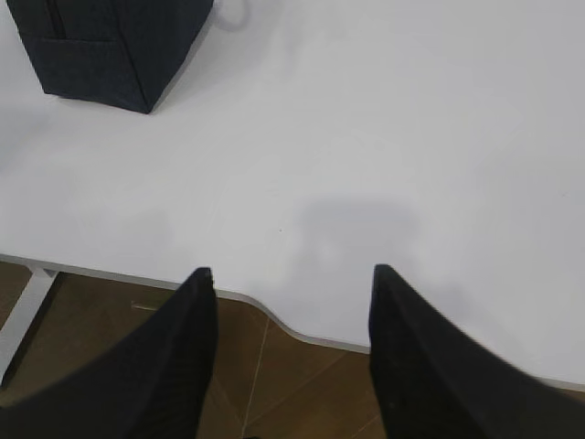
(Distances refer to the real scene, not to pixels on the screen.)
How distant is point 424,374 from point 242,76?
0.474 metres

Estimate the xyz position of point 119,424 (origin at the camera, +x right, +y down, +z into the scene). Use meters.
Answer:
(-0.022, 0.028, 0.058)

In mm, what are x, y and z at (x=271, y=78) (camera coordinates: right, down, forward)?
(-26, -141, 507)

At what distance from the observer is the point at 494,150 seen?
0.439 metres

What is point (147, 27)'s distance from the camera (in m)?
0.425

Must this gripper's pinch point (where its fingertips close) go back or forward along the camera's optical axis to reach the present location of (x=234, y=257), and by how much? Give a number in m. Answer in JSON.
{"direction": "forward", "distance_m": 0.259}

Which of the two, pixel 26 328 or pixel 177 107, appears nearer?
pixel 177 107

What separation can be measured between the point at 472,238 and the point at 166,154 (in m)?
0.296

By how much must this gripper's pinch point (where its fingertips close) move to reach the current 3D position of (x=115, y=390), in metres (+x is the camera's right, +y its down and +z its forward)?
(-0.025, 0.002, -0.055)

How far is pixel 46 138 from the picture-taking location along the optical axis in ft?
1.517

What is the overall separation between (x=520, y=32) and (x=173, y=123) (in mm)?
422

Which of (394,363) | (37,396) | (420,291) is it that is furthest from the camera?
(420,291)

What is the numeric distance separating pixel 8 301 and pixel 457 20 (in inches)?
48.24

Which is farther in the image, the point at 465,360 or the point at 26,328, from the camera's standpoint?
the point at 26,328

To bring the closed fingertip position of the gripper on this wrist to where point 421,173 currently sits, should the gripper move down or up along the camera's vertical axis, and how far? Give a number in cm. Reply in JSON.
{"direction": "up", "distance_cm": 5.3}

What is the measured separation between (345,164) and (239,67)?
0.184 m

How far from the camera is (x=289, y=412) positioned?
41.12 inches

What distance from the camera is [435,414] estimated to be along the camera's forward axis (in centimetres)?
7.0

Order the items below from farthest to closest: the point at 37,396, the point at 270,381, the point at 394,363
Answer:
the point at 270,381
the point at 394,363
the point at 37,396

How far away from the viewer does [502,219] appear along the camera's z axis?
39.4 cm

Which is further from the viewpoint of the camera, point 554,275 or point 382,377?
point 554,275

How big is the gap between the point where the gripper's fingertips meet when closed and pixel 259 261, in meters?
0.260

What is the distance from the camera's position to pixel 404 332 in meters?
0.088

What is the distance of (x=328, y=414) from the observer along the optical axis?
1.041 meters

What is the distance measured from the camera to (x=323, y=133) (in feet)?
1.501

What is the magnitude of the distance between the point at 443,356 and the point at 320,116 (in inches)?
16.18

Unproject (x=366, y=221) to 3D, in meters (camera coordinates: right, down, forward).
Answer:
(0.064, 0.017, 0.397)
